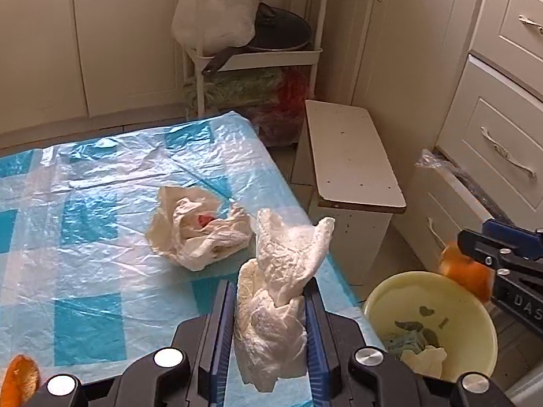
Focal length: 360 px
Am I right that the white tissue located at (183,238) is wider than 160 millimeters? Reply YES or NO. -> NO
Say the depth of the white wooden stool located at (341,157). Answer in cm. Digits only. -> 70.3
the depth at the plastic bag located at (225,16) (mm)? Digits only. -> 761
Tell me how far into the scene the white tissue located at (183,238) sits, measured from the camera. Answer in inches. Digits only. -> 10.1
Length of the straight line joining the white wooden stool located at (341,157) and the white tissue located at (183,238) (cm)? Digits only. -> 50.9
